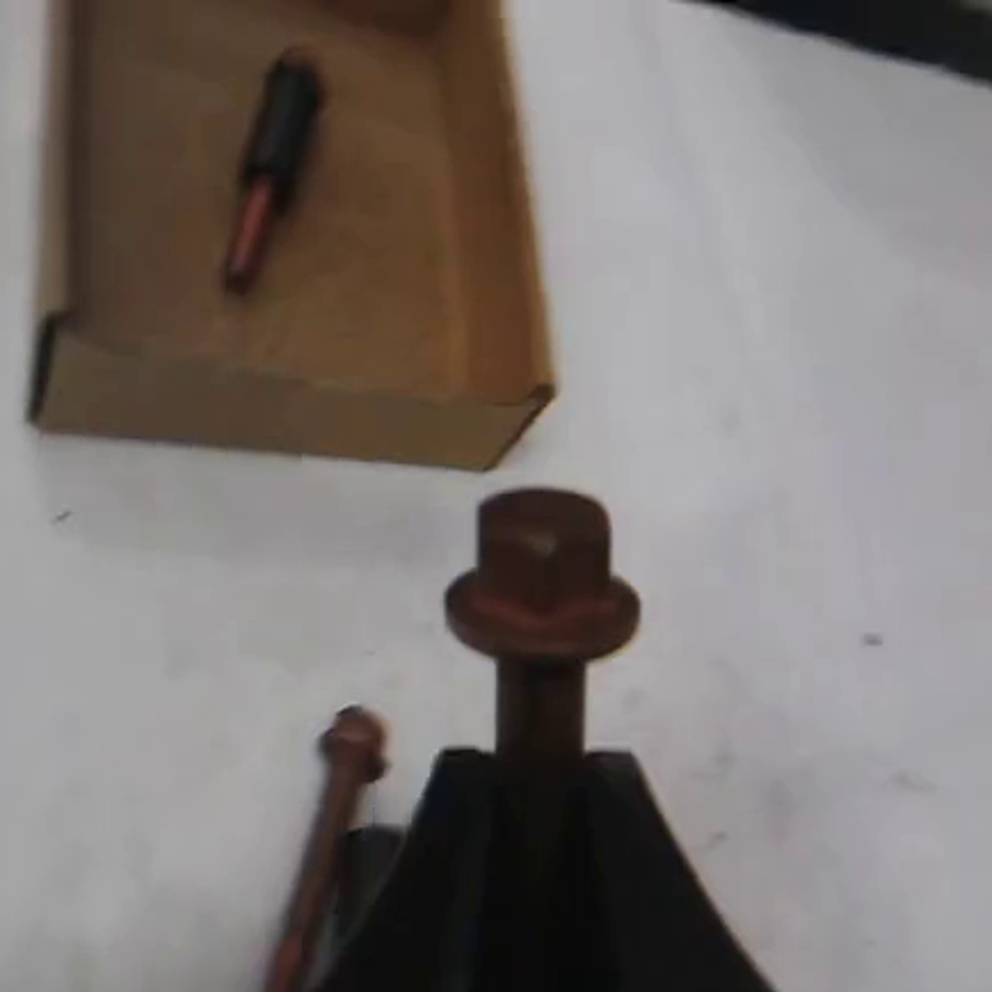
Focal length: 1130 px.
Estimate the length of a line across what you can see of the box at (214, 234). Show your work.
True size ≈ 12.9 cm
Edges: (42, 234), (533, 234)
Size in pixels = 533 - 42 = 491 px
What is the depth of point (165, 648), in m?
0.259
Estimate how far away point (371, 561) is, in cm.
29.1
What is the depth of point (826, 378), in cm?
40.7
